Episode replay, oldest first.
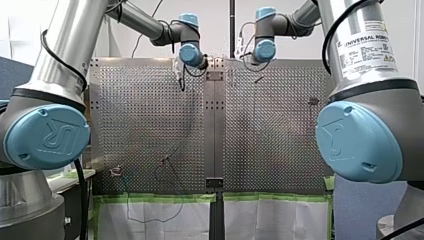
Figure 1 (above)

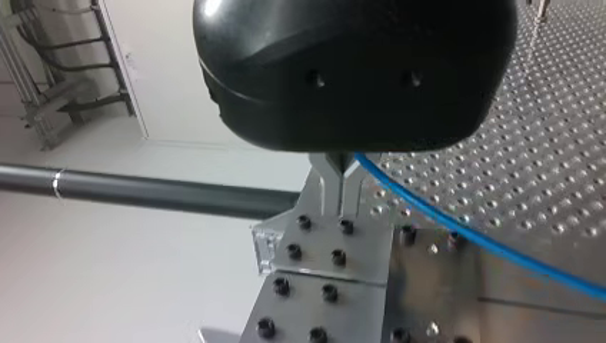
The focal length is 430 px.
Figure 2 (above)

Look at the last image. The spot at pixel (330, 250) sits 29 centimetres from the camera.
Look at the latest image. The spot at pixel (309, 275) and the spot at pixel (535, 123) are 28 centimetres apart.
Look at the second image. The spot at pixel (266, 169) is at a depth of 158 centimetres.
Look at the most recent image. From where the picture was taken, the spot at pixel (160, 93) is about 165 centimetres away.
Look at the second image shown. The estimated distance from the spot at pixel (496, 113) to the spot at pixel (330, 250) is 25 centimetres.
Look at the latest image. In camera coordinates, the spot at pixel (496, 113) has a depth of 43 centimetres.
